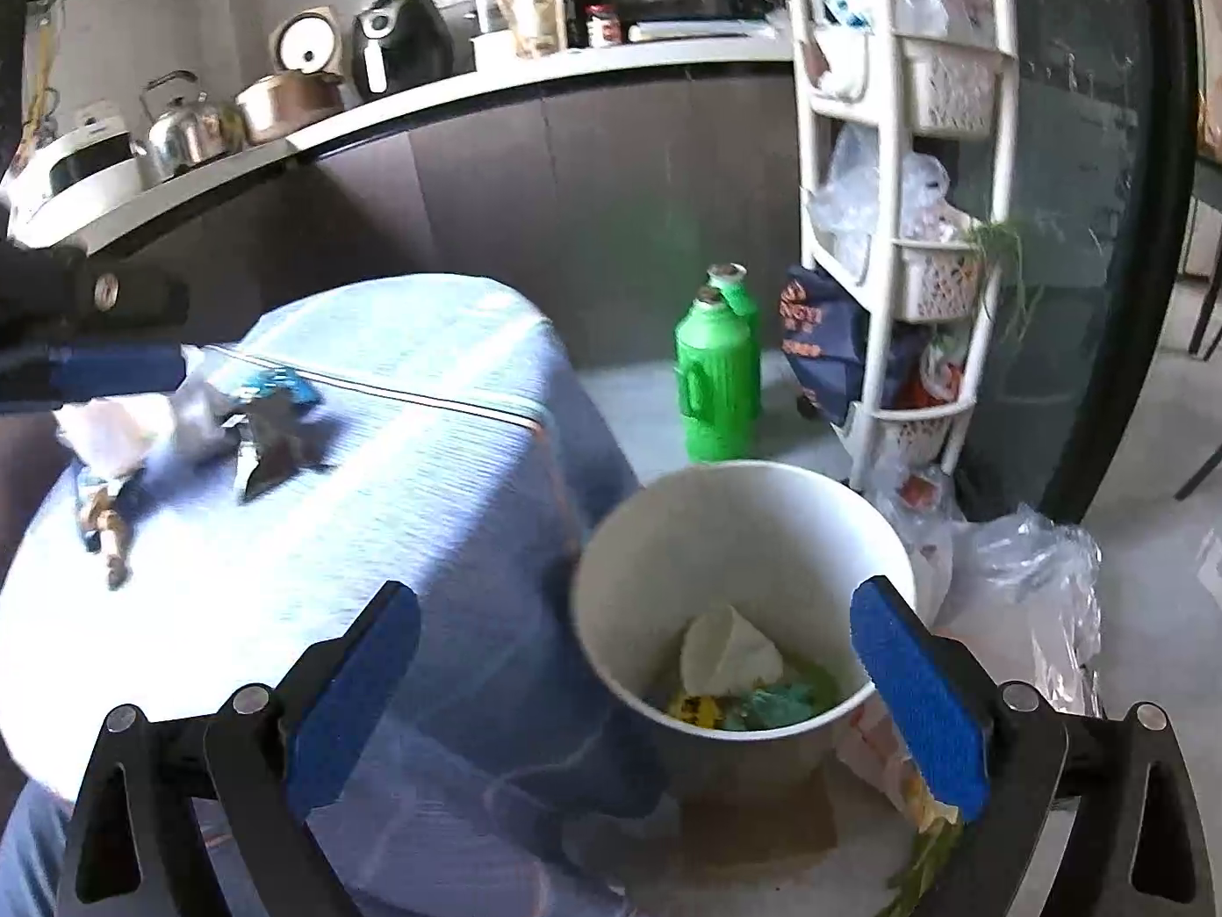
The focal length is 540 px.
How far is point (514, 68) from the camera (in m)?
0.882
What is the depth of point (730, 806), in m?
0.397
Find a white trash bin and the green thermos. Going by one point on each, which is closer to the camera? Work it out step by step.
White trash bin: pixel (742, 553), depth ≈ 39.7 cm
Green thermos: pixel (717, 378), depth ≈ 91.8 cm
Comparison: 39.7 < 91.8
Closer: white trash bin
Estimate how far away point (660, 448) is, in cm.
110.3
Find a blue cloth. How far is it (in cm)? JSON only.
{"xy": [347, 536], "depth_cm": 21.6}
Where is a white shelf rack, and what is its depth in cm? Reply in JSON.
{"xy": [900, 140], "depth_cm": 54.4}
